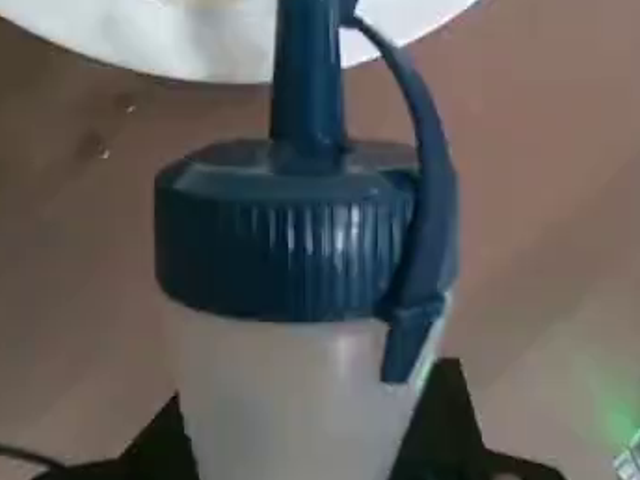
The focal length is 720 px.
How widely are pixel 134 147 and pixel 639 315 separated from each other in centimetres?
32.0

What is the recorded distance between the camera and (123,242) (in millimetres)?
200

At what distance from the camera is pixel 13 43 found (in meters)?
0.15

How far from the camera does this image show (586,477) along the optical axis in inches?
20.38

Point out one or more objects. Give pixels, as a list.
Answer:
- transparent sauce bottle (296, 365)

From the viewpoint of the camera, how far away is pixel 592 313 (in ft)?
1.21

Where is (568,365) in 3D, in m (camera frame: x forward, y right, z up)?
(0.391, 0.135, -0.068)

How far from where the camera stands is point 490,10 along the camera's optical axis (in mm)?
211

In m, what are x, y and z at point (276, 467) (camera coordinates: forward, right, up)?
(0.110, -0.006, -0.033)

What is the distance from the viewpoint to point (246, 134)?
7.75 inches

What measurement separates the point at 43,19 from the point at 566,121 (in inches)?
7.60

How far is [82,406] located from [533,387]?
0.797 feet

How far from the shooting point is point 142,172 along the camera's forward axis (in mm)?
189

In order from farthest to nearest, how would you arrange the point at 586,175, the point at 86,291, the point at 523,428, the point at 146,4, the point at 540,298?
the point at 523,428
the point at 540,298
the point at 586,175
the point at 86,291
the point at 146,4

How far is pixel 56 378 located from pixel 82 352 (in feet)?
0.04

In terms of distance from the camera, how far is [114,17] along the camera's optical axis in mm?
144

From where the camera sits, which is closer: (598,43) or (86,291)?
(86,291)

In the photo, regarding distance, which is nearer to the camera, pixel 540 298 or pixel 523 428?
pixel 540 298
